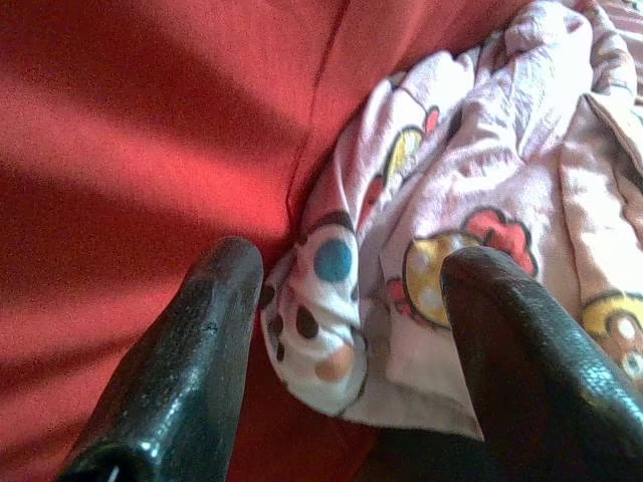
<question>depth from camera for the spot at (63, 381)</question>
<answer>It's roughly 134 mm from the lens.</answer>
<question>Give an estimate of the distance between the spot at (79, 142) and the spot at (38, 96).</question>
<answer>About 13 mm apart.</answer>
<question>Depth estimate for the spot at (38, 96), please.</question>
<answer>78 mm.</answer>
